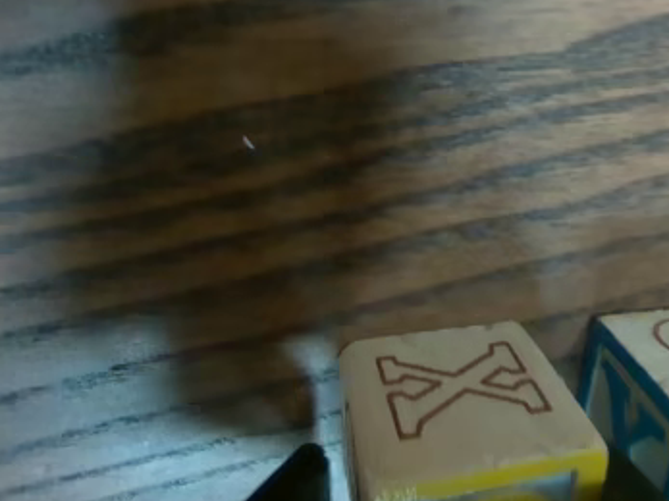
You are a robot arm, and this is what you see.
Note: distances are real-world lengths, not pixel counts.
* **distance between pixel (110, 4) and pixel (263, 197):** 2.8 cm
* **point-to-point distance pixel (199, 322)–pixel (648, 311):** 7.2 cm
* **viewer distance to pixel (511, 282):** 9.5 cm
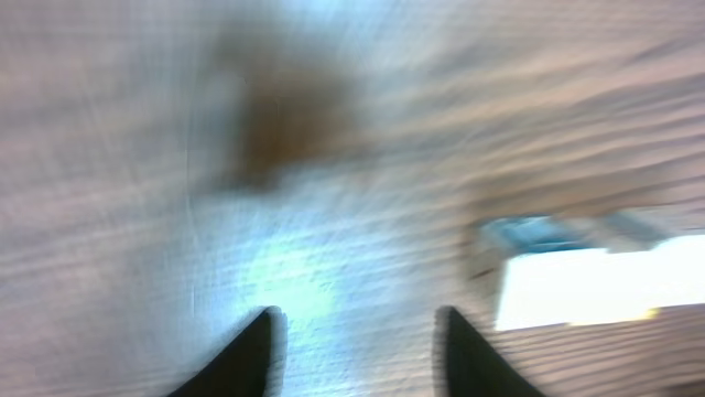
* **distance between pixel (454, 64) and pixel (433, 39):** 1.1 cm
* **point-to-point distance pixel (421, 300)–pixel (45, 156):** 14.0 cm
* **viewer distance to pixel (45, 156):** 10.7 cm
